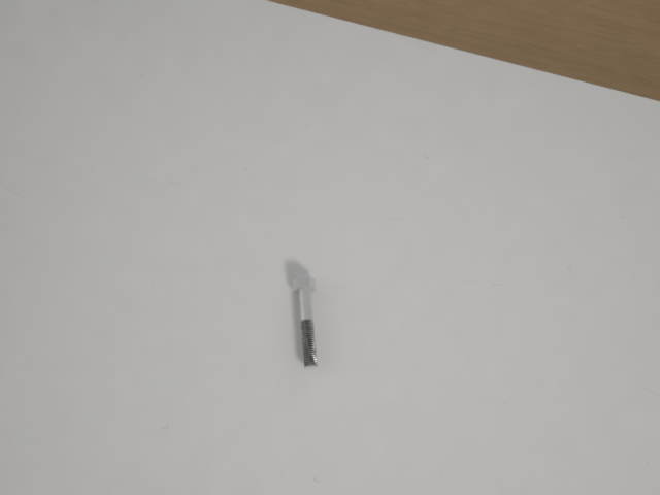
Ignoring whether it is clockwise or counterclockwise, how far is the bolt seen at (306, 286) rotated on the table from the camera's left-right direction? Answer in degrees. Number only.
85
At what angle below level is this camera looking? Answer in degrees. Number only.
64
